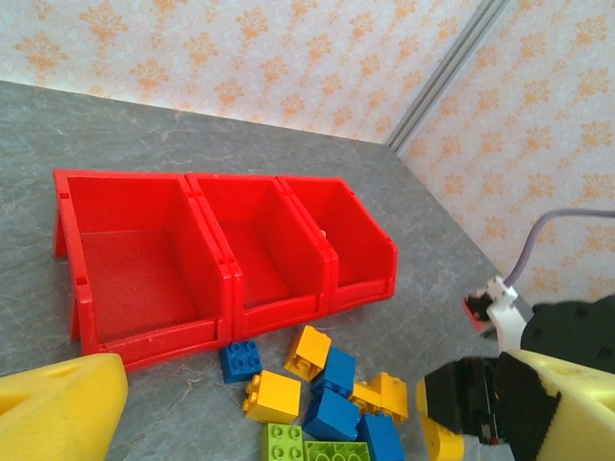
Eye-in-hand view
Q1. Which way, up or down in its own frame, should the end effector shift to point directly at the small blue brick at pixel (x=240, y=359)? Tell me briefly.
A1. Go down.

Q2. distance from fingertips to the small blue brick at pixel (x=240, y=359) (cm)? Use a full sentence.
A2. The separation between the fingertips and the small blue brick at pixel (x=240, y=359) measures 27.3 cm.

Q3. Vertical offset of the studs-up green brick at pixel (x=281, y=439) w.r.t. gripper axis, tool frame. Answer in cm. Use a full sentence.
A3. In the eye-in-hand camera, the up/down gap between the gripper's aim and the studs-up green brick at pixel (x=281, y=439) is 22.2 cm down.

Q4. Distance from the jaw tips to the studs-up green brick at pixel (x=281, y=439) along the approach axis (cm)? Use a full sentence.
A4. In the pointing direction, the distance still to close between the jaws and the studs-up green brick at pixel (x=281, y=439) is 13.8 cm.

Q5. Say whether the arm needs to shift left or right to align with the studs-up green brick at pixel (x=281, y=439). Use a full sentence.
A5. Aligning the TCP with the studs-up green brick at pixel (x=281, y=439) requires a shift to the left.

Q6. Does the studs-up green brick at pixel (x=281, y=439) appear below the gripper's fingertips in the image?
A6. Yes.

